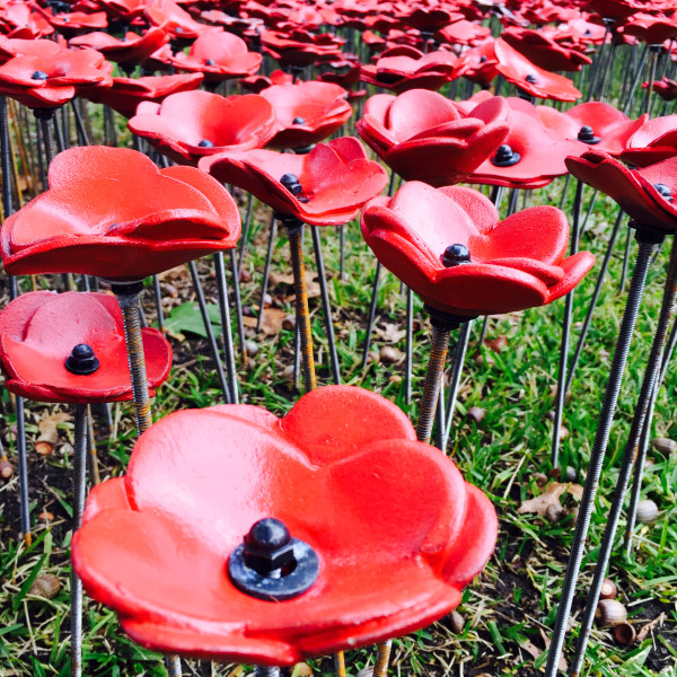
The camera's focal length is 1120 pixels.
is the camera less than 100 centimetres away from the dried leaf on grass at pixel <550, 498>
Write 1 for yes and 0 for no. 1
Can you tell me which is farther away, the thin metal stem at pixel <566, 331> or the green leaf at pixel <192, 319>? The green leaf, by depth.
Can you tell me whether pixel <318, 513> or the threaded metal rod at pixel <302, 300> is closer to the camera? Should be pixel <318, 513>.
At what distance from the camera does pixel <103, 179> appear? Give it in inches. 21.5 inches, roughly.
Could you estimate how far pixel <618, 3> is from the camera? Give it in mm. About 1097 millimetres.
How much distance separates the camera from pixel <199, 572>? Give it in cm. Depth: 45.0 centimetres.
